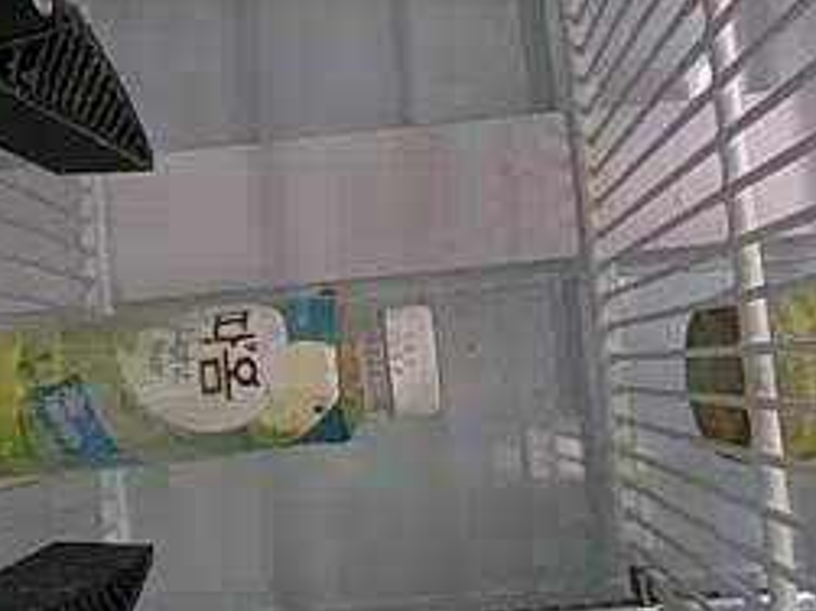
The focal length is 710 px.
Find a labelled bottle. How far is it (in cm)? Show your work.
Position in the image: (206, 381)
Edges: (171, 317), (187, 459)
Span in the image = √((187 − 171)² + (459 − 317)²) = 143 px
Real span ≈ 5.0 cm
Distance from the camera = focal length × real span ÷ span in the image = 710 × 5.0 ÷ 143 = 24.8 cm
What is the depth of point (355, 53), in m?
0.42
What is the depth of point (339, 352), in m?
0.24
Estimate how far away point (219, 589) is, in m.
0.41
